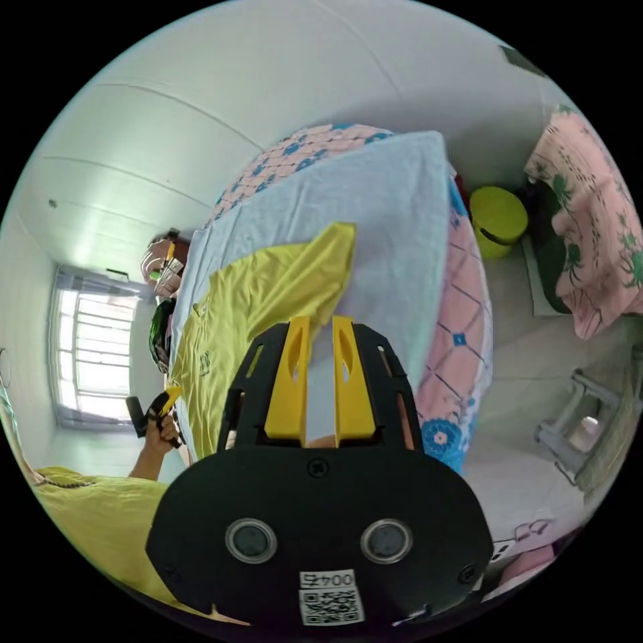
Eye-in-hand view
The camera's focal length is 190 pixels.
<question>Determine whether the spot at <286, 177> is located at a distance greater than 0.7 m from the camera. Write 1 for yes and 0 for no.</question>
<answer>0</answer>
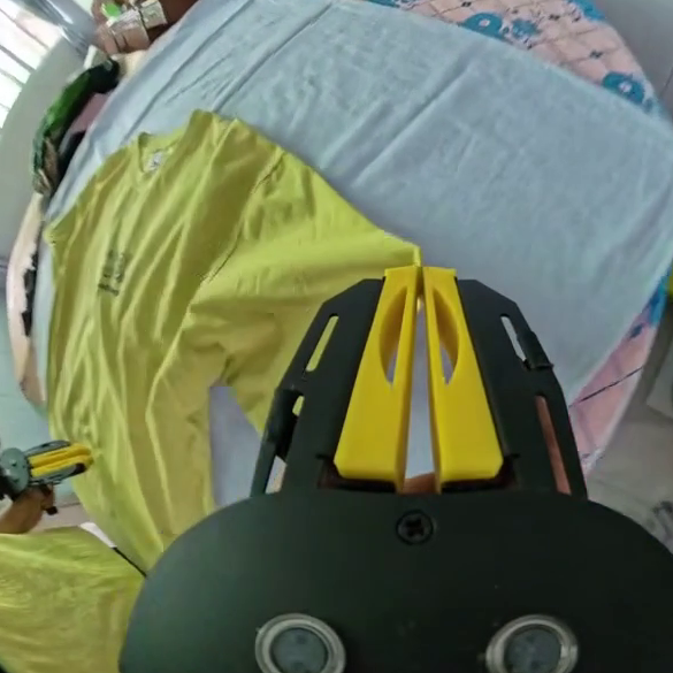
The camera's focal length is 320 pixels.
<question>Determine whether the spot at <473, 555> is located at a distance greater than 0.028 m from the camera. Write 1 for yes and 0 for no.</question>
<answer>1</answer>
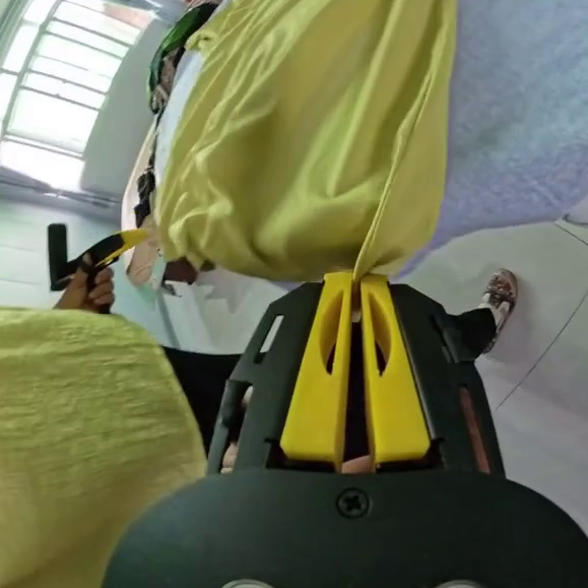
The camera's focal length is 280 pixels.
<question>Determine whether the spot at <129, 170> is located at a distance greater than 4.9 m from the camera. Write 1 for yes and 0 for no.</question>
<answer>0</answer>
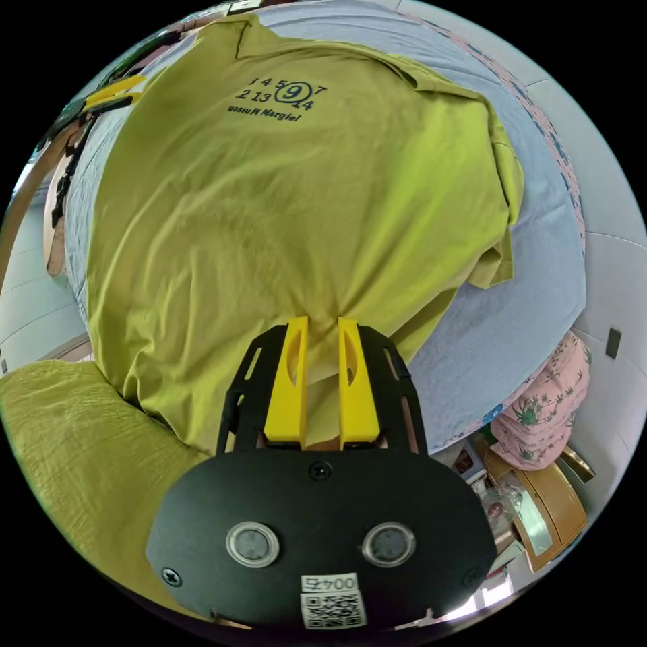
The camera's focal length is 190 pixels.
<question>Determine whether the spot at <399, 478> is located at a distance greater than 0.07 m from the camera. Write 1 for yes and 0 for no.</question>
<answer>0</answer>
